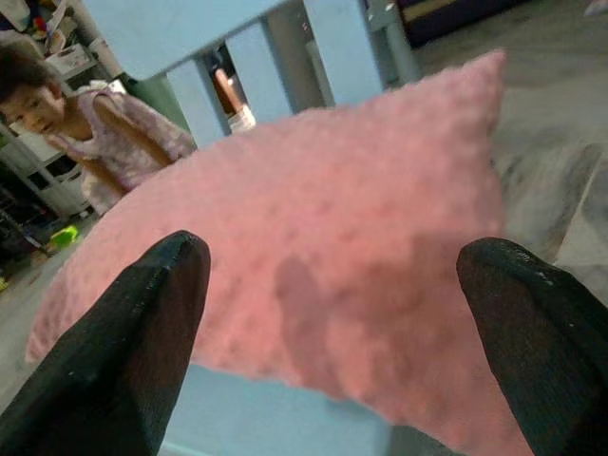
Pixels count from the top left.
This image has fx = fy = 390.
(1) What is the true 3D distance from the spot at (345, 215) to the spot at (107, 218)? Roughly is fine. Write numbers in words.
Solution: two hundred thirty-five millimetres
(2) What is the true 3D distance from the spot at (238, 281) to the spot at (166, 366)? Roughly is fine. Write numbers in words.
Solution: one hundred ten millimetres
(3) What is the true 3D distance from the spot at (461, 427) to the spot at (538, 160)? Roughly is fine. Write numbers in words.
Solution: eight hundred eighty-nine millimetres
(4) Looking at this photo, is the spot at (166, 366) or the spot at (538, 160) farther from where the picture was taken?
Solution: the spot at (538, 160)
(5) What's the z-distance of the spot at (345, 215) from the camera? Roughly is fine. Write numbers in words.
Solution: one hundred seventy-two millimetres
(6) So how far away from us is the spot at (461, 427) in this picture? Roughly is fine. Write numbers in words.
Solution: one hundred thirty-one millimetres
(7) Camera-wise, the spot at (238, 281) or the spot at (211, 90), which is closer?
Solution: the spot at (238, 281)
